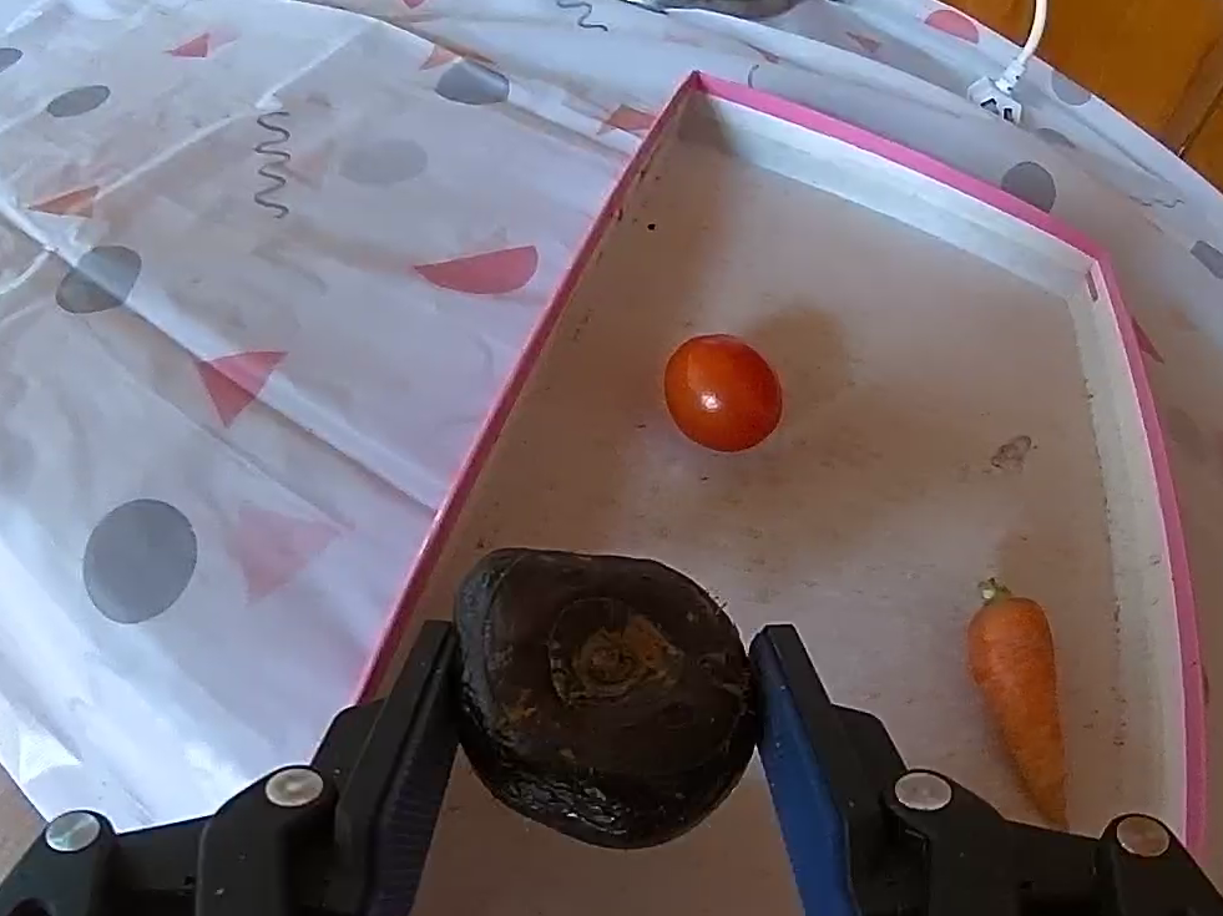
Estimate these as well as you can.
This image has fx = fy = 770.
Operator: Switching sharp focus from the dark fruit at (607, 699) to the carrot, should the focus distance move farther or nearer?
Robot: farther
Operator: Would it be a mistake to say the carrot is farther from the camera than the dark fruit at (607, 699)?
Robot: no
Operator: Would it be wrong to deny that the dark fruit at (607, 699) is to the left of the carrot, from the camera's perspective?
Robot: yes
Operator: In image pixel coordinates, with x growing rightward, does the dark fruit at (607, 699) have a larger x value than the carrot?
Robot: no
